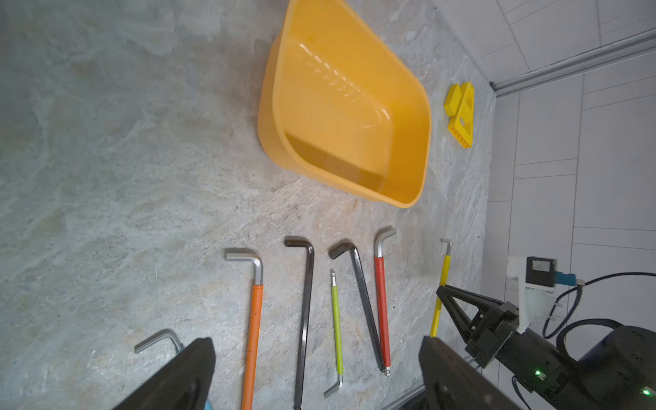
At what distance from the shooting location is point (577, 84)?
22.74 inches

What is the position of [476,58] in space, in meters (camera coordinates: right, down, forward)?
(0.414, -0.385, 0.598)

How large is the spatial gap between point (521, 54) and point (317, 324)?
0.78 m

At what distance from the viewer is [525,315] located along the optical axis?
0.927 ft

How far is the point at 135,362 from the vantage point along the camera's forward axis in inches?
7.33

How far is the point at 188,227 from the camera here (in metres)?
0.21

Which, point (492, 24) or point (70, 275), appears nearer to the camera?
point (70, 275)

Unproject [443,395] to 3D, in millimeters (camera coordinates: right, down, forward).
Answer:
(43, 58, 79)

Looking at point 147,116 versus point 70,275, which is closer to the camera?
point 70,275

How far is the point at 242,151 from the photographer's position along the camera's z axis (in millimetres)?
233

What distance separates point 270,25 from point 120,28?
0.443ft

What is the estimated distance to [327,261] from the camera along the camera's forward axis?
1.006 ft

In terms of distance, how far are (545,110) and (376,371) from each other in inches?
30.05

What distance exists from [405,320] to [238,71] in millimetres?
446

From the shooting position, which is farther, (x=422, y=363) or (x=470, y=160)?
(x=470, y=160)

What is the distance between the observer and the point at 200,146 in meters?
0.21

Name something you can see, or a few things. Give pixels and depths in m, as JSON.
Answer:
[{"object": "storage box", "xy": [355, 106], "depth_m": 0.319}]

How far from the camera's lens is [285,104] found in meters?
0.26
